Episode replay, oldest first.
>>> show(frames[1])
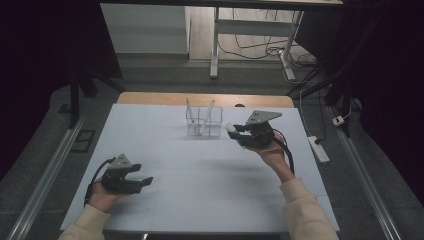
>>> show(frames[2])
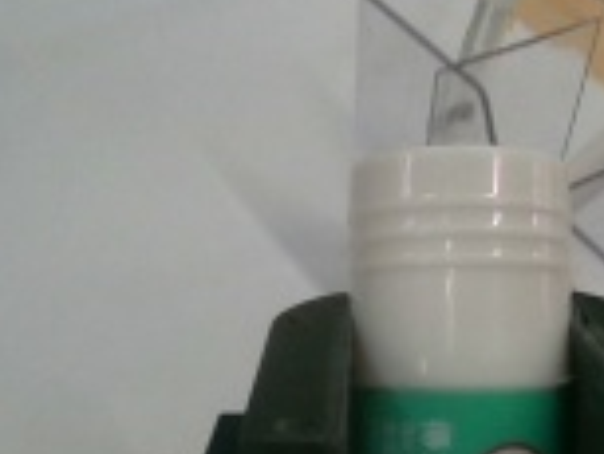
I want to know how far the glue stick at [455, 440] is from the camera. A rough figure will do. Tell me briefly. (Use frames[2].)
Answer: The glue stick at [455, 440] sits about 84 millimetres away.
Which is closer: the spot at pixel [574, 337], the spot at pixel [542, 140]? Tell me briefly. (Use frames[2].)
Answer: The spot at pixel [574, 337] is the nearer one.
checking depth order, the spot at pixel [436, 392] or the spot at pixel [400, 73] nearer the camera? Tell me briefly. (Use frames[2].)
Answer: The nearer one is the spot at pixel [436, 392].
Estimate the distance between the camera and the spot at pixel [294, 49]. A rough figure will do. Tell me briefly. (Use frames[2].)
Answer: 414 millimetres.
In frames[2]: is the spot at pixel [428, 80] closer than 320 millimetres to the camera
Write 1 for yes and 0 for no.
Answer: 1
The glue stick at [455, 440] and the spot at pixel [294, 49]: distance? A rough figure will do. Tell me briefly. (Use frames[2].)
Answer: roughly 346 millimetres
